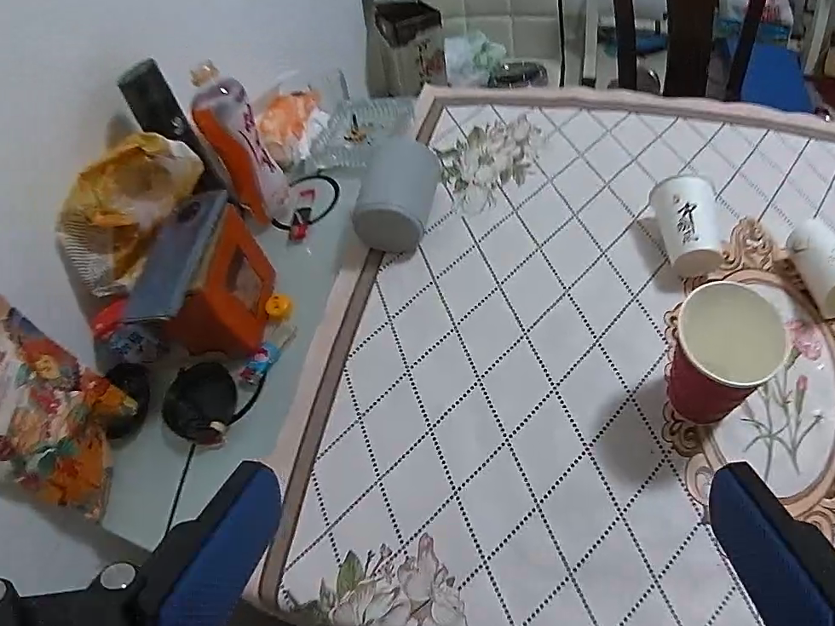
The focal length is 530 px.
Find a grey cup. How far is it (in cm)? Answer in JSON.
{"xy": [396, 195], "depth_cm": 51.4}
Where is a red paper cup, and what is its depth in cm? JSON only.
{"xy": [723, 350], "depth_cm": 35.7}
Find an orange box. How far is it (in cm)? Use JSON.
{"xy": [214, 279], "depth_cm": 43.8}
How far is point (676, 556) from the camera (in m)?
0.362
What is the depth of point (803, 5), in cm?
176.2
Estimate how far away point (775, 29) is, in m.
1.637
